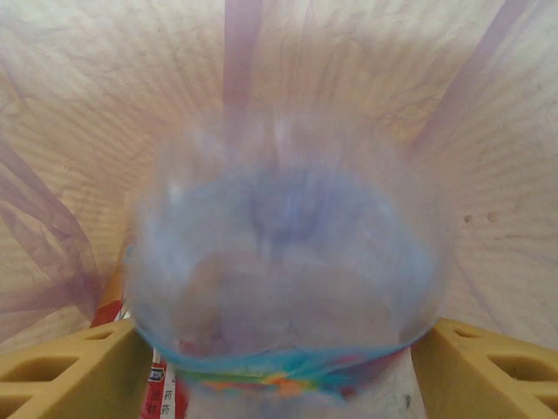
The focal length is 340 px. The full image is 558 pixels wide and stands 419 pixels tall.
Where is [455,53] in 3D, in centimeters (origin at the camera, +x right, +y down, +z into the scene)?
(4.6, -4.1, 9.0)

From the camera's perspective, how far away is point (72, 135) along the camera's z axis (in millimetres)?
136

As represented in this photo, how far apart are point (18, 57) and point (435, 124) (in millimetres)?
132

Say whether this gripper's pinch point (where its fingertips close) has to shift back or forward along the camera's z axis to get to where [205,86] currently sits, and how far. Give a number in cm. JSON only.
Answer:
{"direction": "forward", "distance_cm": 2.8}

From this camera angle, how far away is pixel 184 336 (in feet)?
0.268

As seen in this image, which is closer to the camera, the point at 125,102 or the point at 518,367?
the point at 518,367

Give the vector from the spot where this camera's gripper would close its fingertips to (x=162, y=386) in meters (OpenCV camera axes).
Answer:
(-0.056, 0.049, 0.067)

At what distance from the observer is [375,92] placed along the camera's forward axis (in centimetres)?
11.3

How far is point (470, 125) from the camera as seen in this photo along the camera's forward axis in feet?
0.375

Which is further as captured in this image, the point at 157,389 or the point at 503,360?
the point at 157,389

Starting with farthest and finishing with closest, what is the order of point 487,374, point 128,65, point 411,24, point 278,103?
point 278,103 > point 128,65 > point 411,24 > point 487,374

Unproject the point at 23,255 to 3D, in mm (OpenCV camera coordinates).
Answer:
(-111, 20, 148)

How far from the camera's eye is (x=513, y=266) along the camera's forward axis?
135 millimetres

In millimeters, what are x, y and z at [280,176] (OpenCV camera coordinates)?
(0, -14, 154)

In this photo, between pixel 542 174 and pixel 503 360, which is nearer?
pixel 503 360

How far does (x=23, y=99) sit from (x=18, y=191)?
4.3 cm

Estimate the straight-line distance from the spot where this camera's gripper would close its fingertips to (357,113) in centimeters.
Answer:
8.3

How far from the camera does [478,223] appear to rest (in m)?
0.153

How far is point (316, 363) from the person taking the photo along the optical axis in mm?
73

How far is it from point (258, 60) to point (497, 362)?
0.099 m

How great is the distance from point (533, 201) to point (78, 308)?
0.706ft

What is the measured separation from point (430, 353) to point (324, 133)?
0.092 meters

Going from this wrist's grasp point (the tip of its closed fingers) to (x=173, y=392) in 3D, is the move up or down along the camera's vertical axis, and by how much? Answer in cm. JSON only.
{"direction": "down", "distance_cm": 5.4}

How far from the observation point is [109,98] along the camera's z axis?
125 mm

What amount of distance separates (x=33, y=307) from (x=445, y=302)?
205 mm

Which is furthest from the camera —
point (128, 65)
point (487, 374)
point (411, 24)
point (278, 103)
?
point (278, 103)

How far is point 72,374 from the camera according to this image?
64 millimetres
